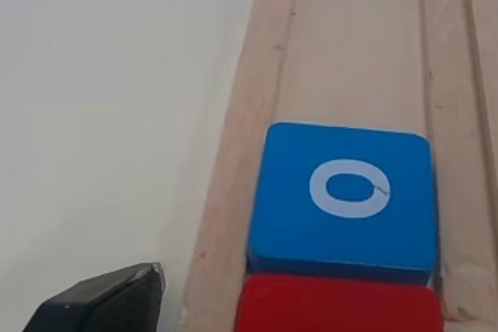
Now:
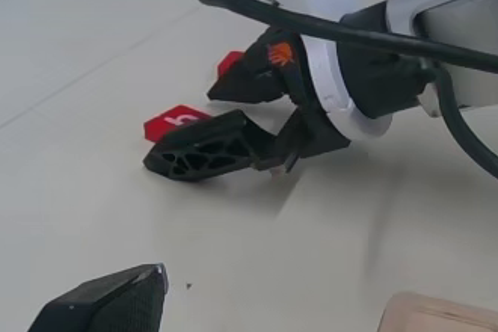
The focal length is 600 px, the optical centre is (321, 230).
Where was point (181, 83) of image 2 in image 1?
out of view
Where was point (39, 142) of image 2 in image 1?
out of view
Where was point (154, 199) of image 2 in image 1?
out of view
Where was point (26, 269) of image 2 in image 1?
out of view
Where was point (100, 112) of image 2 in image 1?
out of view
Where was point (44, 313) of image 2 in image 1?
on the gripper
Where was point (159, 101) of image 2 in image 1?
out of view
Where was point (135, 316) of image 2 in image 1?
on the gripper
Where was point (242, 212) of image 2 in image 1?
out of view
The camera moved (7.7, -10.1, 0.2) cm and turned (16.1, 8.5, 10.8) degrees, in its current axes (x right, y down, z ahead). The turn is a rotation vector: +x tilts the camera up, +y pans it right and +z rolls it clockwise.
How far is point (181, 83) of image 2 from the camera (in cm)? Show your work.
Same point in image 1: out of view, so can't triangulate
Depth by eye ≈ 38.8 cm
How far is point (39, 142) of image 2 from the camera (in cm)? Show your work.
Same point in image 1: out of view, so can't triangulate
Depth by eye ≈ 32.3 cm
